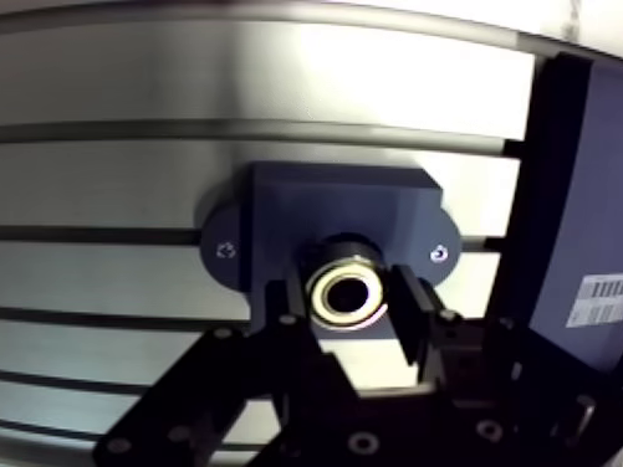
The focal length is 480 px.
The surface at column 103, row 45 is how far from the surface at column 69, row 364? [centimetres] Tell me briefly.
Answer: My estimate is 17 cm.
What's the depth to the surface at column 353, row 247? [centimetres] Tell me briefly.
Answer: Roughly 18 cm.
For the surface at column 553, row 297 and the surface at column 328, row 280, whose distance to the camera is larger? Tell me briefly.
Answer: It would be the surface at column 553, row 297.
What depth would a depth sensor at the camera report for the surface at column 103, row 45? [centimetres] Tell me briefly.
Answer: It's about 17 cm away.
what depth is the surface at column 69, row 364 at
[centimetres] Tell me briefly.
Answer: I'd say 24 cm.
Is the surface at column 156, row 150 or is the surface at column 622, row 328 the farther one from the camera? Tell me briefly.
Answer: the surface at column 622, row 328
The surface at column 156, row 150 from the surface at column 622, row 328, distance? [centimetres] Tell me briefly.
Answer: approx 30 cm
